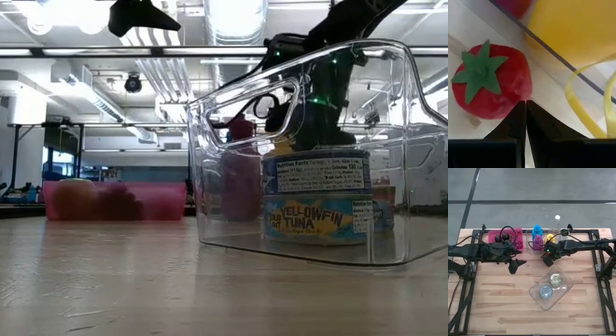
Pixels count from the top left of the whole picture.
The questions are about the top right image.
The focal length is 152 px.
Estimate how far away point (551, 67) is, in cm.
17.0
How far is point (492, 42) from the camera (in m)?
0.167
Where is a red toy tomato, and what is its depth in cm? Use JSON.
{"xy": [492, 79], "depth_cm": 10.6}
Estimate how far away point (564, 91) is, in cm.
17.1
